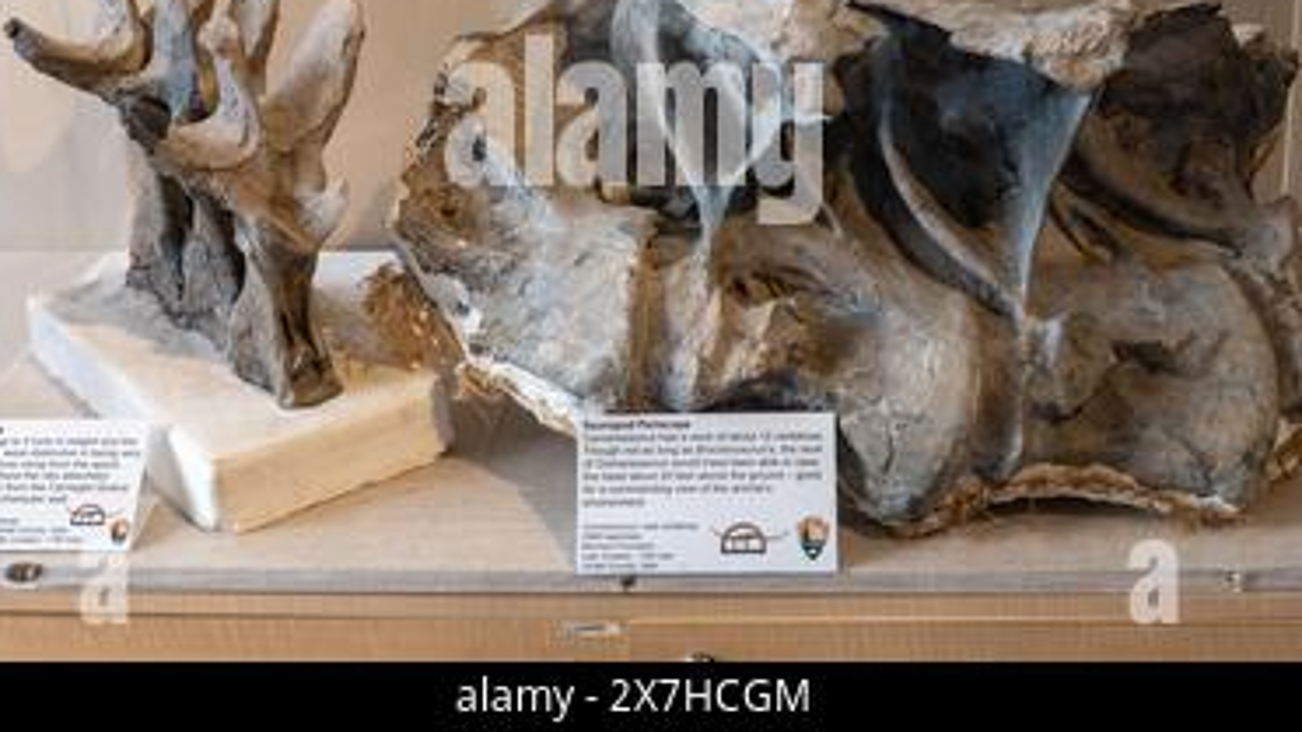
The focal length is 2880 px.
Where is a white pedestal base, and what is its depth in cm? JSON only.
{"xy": [232, 415], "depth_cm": 165.0}
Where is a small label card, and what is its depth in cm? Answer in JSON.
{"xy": [12, 485], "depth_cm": 161.3}
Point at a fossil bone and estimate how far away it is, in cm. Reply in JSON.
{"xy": [911, 253], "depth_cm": 159.9}
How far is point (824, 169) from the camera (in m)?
1.604
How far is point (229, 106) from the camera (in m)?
1.643
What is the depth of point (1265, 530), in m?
1.559
